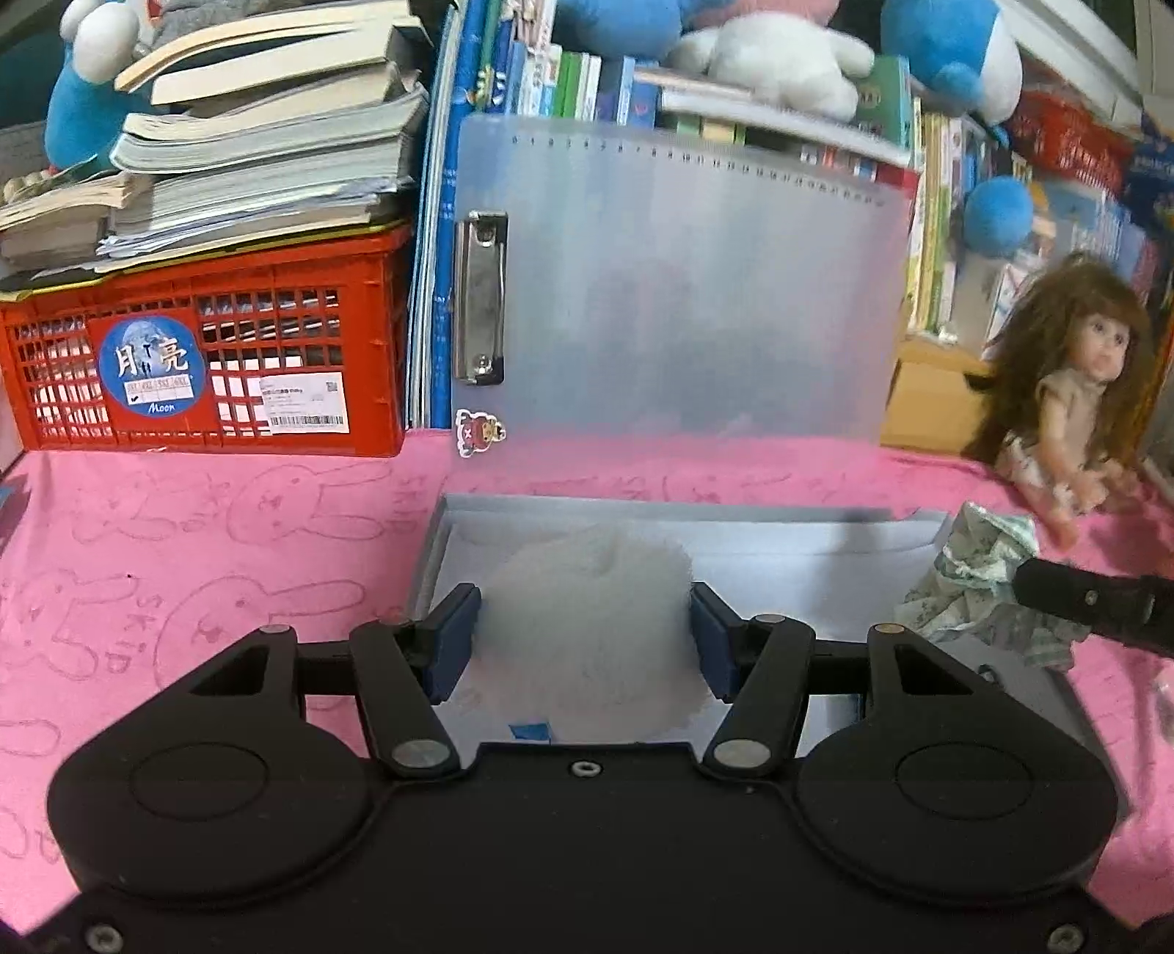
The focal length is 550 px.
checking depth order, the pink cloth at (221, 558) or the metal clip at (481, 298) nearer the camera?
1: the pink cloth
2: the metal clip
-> 1
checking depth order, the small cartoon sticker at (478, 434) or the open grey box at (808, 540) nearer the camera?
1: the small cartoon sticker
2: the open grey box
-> 2
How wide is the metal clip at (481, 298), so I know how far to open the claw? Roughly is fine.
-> 3 cm
